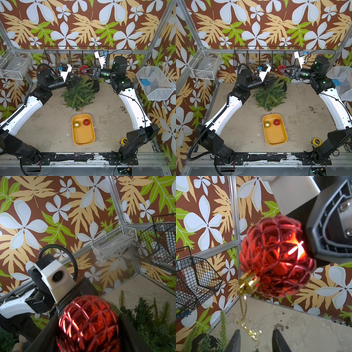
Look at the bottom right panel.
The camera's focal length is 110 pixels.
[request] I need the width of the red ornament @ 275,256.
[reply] Around 4.1 cm, I'd say.
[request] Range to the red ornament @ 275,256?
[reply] The red ornament @ 275,256 sits about 6.1 cm away.
